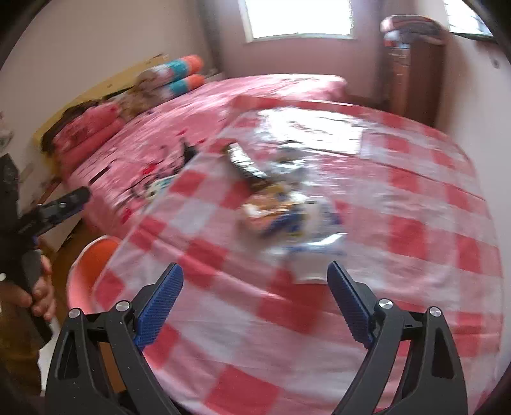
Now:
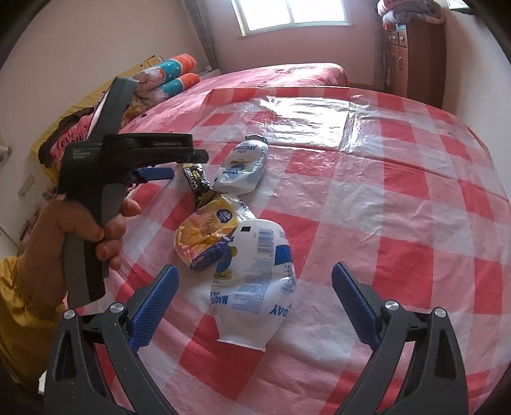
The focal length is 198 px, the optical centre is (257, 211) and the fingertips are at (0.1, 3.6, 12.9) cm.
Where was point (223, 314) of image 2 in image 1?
[301, 260]
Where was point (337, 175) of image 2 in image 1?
[357, 174]
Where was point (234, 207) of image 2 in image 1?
[289, 191]
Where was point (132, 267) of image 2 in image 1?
[192, 241]
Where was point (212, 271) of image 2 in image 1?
[278, 236]
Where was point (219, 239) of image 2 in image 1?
[283, 212]
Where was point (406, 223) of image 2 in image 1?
[406, 208]
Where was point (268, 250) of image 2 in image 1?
[328, 215]
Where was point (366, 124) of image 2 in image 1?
[374, 138]
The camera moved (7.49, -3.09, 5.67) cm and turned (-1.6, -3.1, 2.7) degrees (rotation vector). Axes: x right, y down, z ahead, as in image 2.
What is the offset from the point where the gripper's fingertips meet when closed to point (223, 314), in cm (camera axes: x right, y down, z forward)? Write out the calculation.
Match in image 1: (301, 260)
Lens distortion: too large to triangulate
Depth ≈ 11.6 cm
Right of the camera ≈ -2.2 cm
Down from the camera ≈ 6.8 cm
From the fingertips = (right, down, depth) − fingertips = (-2.2, 6.8, 11.6) − (0.1, 3.6, 12.9) = (-2.3, 3.2, -1.3) cm
Between the fingers? no
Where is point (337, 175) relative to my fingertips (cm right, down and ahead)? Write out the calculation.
Match in image 1: (357, 174)
Lens distortion: too large to triangulate
Depth ≈ 19.8 cm
Right of the camera ≈ 8.6 cm
Down from the camera ≈ -3.9 cm
From the fingertips = (right, down, depth) − fingertips = (8.6, -3.9, 19.8) − (0.1, 3.6, 12.9) = (8.5, -7.5, 6.9) cm
Between the fingers? no
